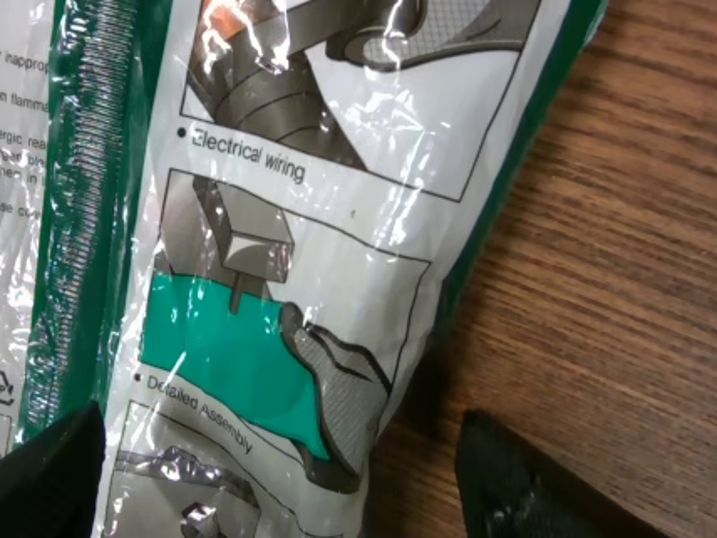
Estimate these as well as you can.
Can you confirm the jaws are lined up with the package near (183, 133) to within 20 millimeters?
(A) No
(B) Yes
A
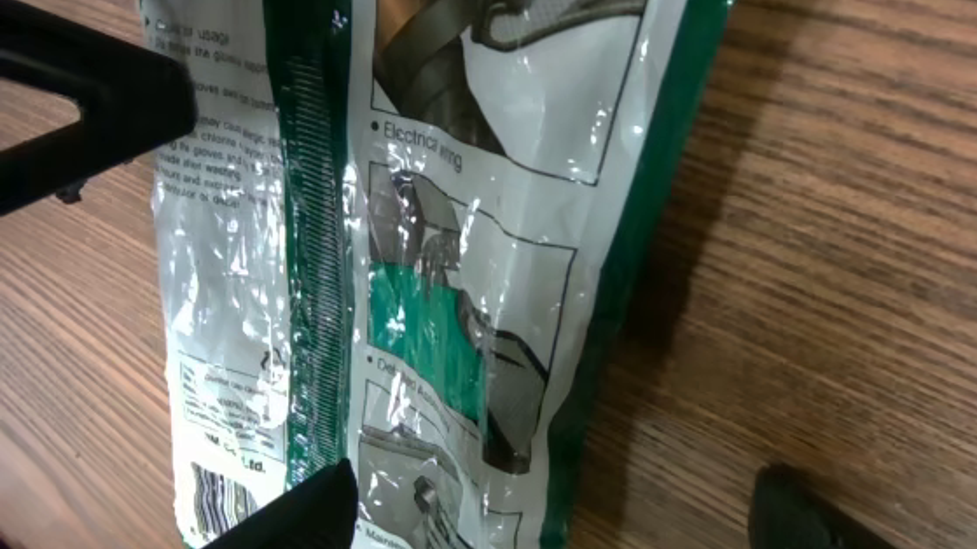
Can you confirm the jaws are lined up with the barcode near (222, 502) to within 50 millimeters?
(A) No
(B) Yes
A
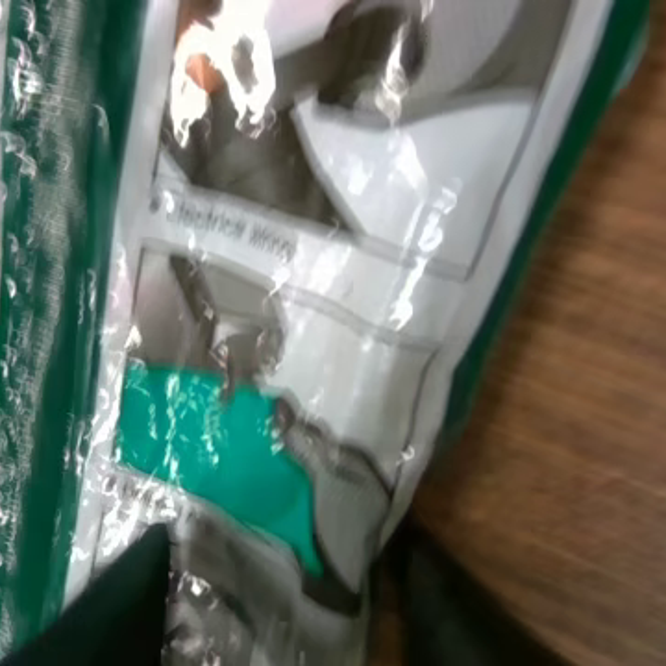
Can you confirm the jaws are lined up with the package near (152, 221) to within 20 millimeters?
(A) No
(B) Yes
A
